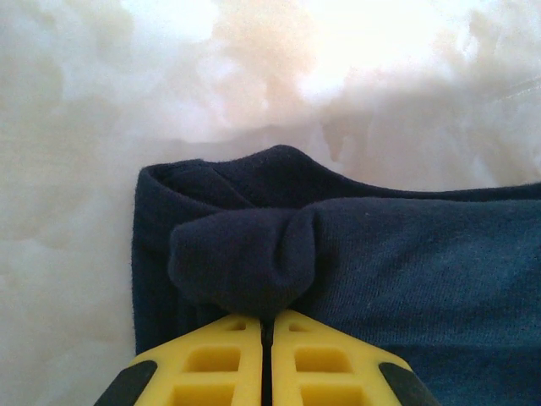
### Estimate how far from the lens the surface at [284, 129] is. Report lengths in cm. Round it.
11 centimeters

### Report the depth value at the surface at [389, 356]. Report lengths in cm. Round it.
7 centimeters

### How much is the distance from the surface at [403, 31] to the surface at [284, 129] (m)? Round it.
0.07 meters

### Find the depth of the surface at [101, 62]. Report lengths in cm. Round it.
9 centimeters

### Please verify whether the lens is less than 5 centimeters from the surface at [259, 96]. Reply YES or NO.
NO

